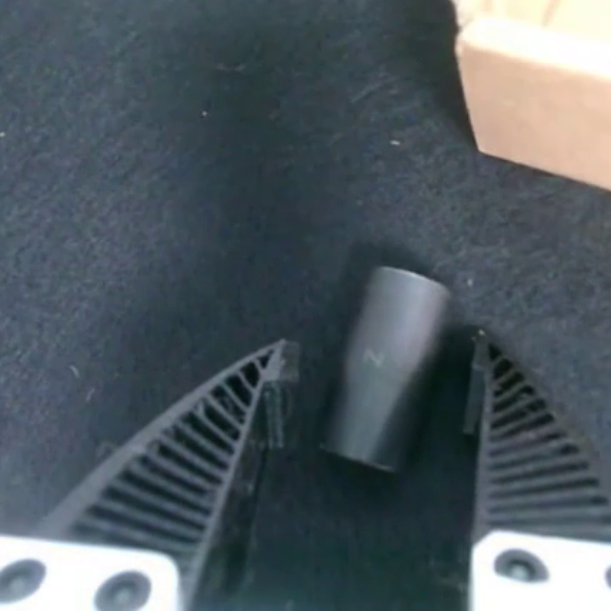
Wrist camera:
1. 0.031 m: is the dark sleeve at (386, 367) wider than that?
nope
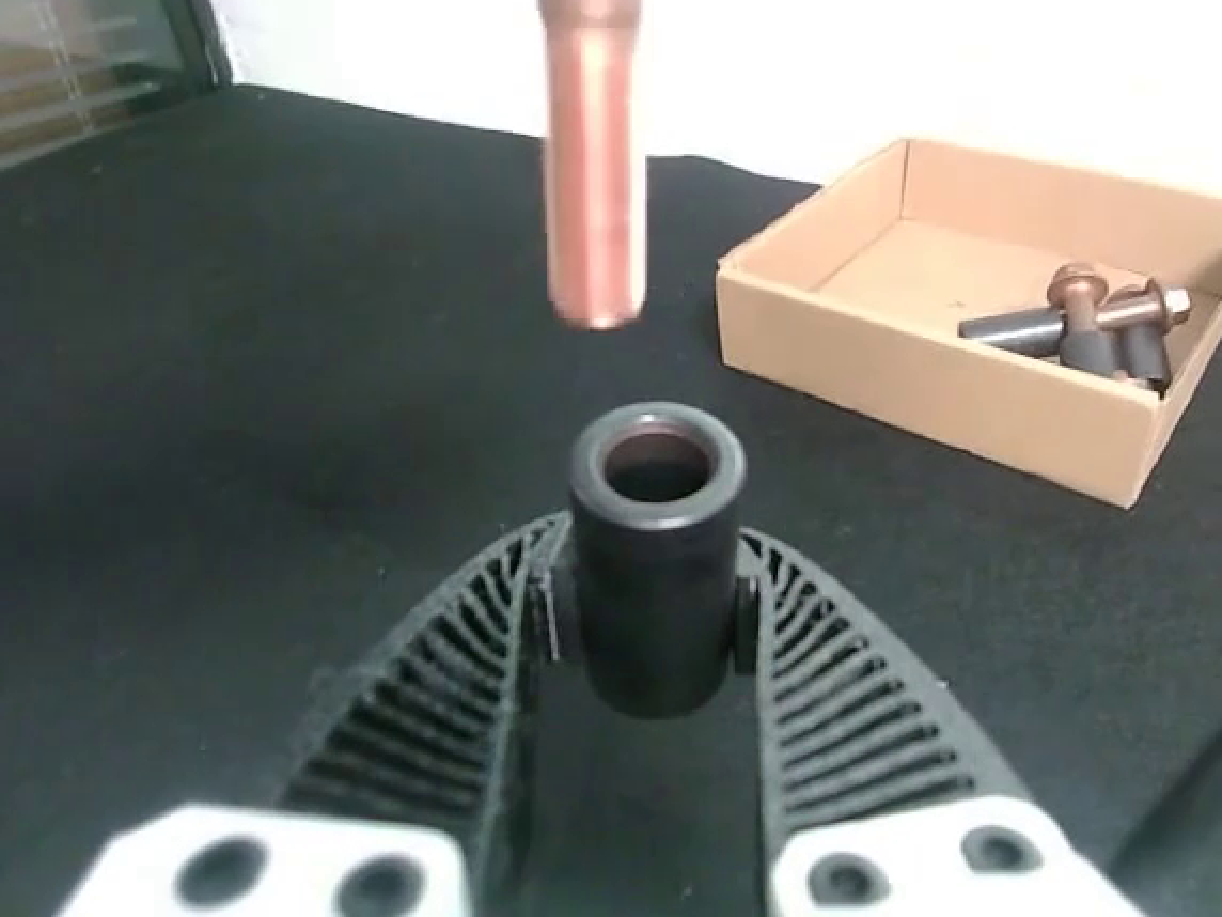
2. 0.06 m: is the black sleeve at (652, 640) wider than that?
nope
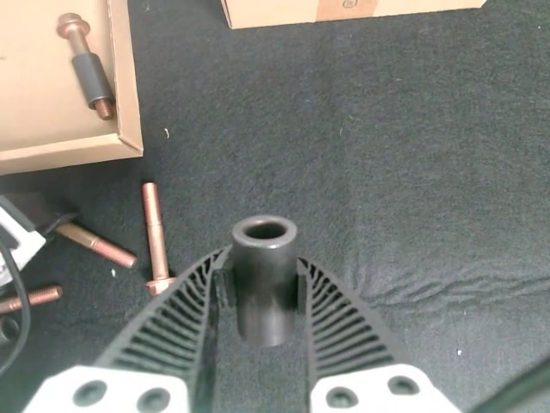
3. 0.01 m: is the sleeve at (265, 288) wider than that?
yep
